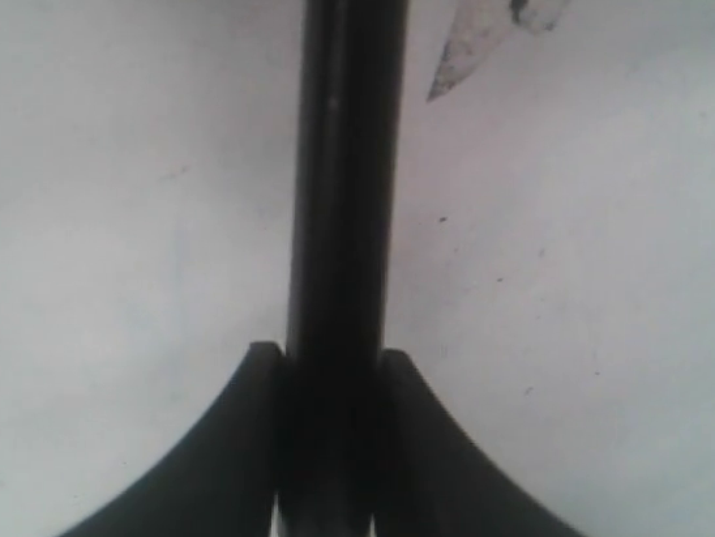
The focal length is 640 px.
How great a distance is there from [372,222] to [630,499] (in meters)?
0.16

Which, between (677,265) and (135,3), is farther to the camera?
(677,265)

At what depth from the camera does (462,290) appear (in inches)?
5.93

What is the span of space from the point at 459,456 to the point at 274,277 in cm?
6.7

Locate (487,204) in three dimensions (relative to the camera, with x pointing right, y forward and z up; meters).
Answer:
(0.028, 0.138, 0.014)

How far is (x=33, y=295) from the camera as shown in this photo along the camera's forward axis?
129mm

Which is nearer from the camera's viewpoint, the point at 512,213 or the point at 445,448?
the point at 445,448

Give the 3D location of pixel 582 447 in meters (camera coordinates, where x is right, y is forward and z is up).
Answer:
(0.065, 0.193, -0.052)

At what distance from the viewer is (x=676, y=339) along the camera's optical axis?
0.569 feet

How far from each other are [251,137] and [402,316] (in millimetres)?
57

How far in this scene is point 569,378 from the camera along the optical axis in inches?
6.89

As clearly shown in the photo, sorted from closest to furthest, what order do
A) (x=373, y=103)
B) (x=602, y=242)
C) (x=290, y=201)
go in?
(x=373, y=103) → (x=290, y=201) → (x=602, y=242)

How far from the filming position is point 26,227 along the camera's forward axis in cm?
12.1

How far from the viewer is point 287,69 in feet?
0.37

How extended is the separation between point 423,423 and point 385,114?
0.152 ft

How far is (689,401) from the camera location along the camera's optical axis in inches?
7.47

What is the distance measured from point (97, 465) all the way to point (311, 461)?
8.0cm

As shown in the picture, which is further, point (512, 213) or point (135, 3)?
point (512, 213)

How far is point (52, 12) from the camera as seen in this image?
10.1 cm

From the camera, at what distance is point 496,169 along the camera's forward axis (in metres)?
0.13

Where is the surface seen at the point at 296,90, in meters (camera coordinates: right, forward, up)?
(-0.011, 0.116, 0.032)

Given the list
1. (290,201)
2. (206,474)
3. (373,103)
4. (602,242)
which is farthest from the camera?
(602,242)

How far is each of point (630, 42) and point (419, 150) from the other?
0.144ft
